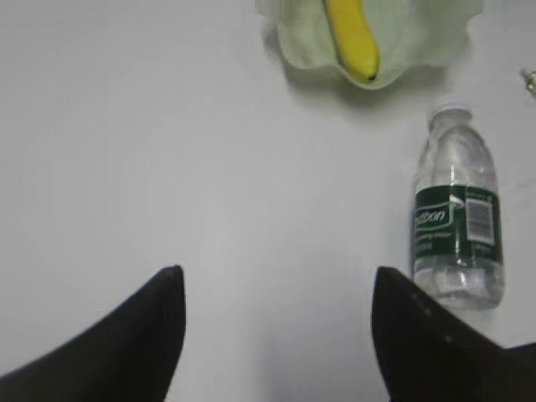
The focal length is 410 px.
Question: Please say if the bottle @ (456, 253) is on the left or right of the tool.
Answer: Right

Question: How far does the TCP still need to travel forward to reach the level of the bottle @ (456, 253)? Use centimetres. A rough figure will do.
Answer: 15 cm

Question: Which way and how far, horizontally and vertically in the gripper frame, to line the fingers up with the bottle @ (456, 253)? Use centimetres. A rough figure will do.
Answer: Right by 13 cm, down by 7 cm

